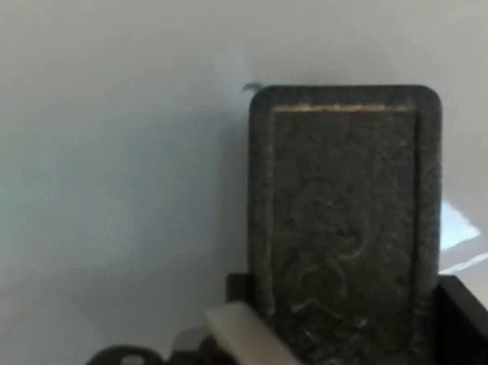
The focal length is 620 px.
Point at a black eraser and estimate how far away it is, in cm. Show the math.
Position in the image: (344, 187)
Edges: (247, 264), (437, 268)
Size in the image = √((437 - 247)² + (268 - 264)²) = 190 px
Actual size ≈ 4.8 cm
Distance = focal length · actual size / size in the image = 620 · 4.8 / 190 = 15.7 cm
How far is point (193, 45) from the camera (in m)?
0.207
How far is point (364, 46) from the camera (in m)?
0.206
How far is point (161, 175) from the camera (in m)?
0.205
